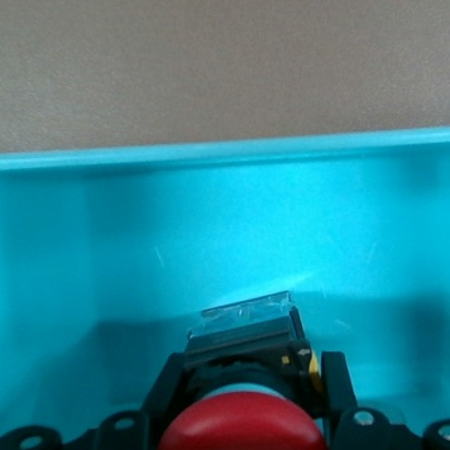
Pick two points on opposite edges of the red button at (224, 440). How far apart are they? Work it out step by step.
Real span ~ 3.5 cm
Opposite edges: (161, 440), (324, 440)
Apparent span = 324 - 161 = 163 px
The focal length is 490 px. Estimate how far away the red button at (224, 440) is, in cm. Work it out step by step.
Depth = focal length * real span / apparent span = 490 * 3.5 / 163 = 10.5 cm
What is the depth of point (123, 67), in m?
0.167
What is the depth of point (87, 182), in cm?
17.1
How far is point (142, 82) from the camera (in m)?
0.168
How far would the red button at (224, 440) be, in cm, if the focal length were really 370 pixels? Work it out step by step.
Depth = focal length * real span / apparent span = 370 * 3.5 / 163 = 7.9 cm
